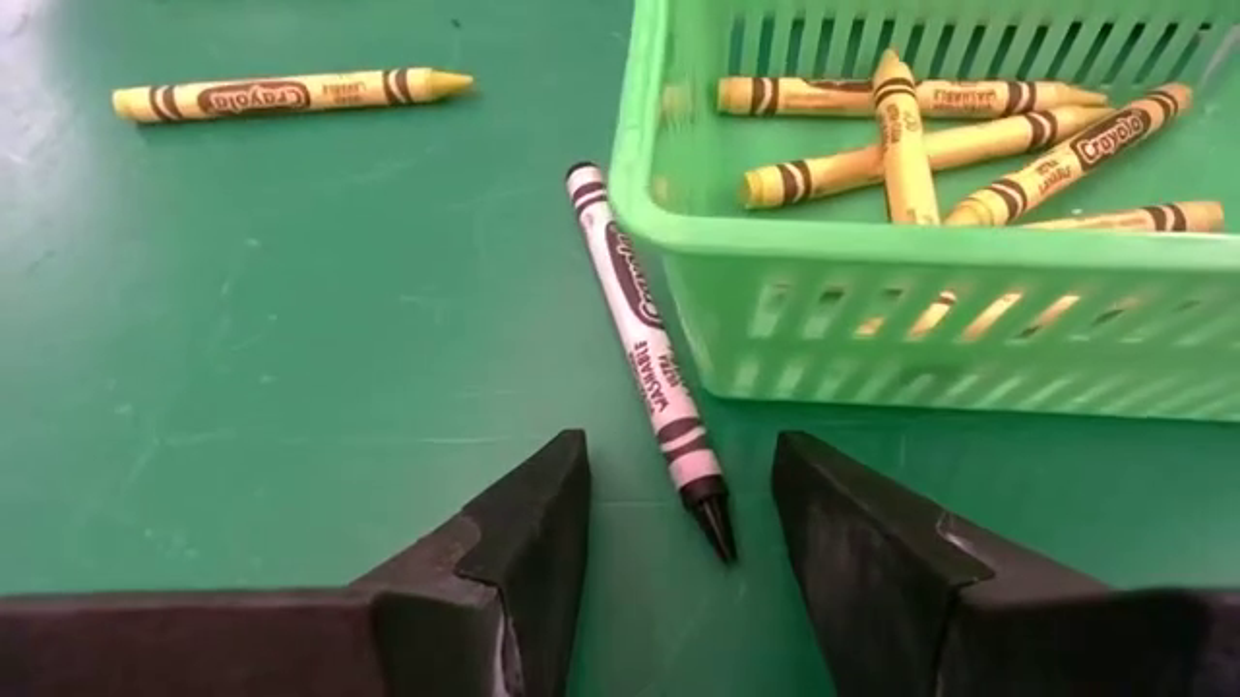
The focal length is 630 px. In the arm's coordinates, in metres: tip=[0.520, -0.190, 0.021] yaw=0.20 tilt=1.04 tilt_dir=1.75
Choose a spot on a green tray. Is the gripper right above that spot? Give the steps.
Green tray: pixel (785, 273)
Where the gripper would land: (683, 464)
Offset right in the image ≈ 0.007 m
Offset up in the image ≈ 0.002 m
Image right, in the arm's axes = (cos(yaw), sin(yaw)) = (cos(0.20), sin(0.20)) = (0.980, 0.199)
Image up, in the arm's axes = (-sin(yaw), cos(yaw)) = (-0.199, 0.980)
Move = offset right · image right + offset up · image up = 0.007 · (0.980, 0.199) + 0.002 · (-0.199, 0.980) = (0.006, 0.003) m
New position = tip + move = (0.520, -0.190) + (0.006, 0.003) = (0.526, -0.187) m
Length of the move = √(0.006² + 0.003²) = 0.007 m
Lined up (within 0.02 m)? 0.007 < 0.02, so yes
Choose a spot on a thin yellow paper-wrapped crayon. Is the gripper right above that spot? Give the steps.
Thin yellow paper-wrapped crayon: pixel (789, 182)
Where the gripper would land: (683, 464)
Offset right in the image ≈ 0.024 m
Offset up in the image ≈ 0.060 m
Image right, in the arm's axes = (cos(yaw), sin(yaw)) = (cos(0.20), sin(0.20)) = (0.980, 0.199)
Image up, in the arm's axes = (-sin(yaw), cos(yaw)) = (-0.199, 0.980)
Move = offset right · image right + offset up · image up = 0.024 · (0.980, 0.199) + 0.060 · (-0.199, 0.980) = (0.012, 0.064) m
New position = tip + move = (0.520, -0.190) + (0.012, 0.064) = (0.532, -0.126) m
Length of the move = √(0.012² + 0.064²) = 0.065 m
Lined up (within 0.02 m)? 0.065 ≥ 0.02, so no
